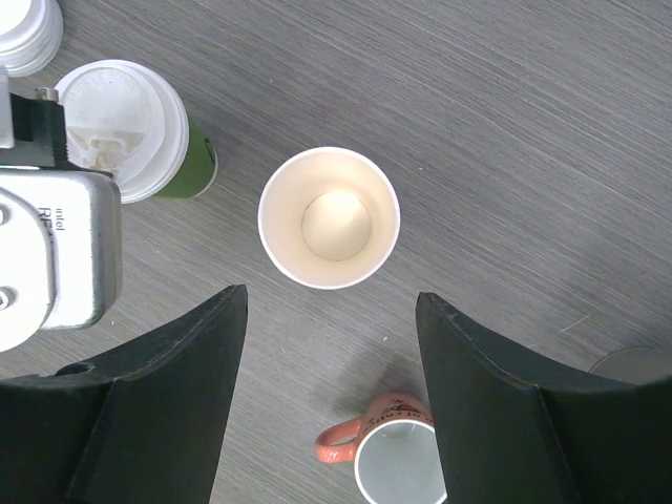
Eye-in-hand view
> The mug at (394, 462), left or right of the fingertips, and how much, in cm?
right: 4.8 centimetres
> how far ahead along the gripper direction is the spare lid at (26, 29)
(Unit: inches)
11.0 inches
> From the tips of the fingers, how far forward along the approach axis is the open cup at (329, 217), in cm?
17.3 centimetres
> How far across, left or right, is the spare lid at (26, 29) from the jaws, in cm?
left: 25.9 centimetres
